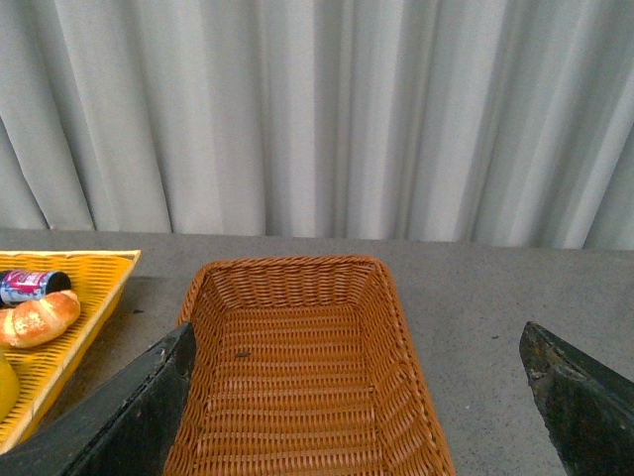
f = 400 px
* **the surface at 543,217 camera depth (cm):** 69
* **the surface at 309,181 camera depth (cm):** 66
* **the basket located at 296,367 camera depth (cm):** 44
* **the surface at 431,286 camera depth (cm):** 59
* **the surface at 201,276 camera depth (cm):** 49
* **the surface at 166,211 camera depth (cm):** 70
